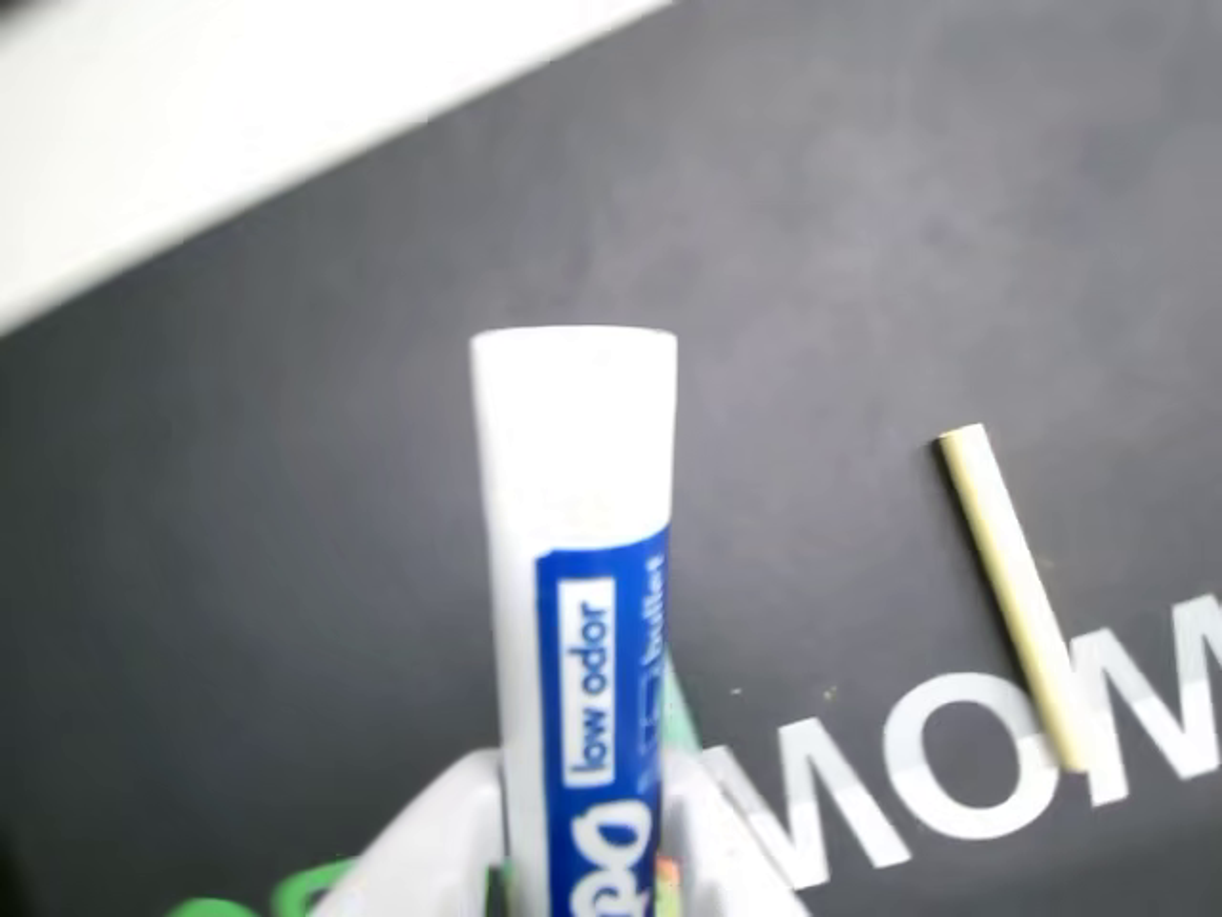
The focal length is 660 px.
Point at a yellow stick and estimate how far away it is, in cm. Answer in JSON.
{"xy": [1003, 549], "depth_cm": 15.1}
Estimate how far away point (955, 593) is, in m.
0.156
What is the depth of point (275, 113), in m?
0.170
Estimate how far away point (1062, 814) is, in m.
0.155
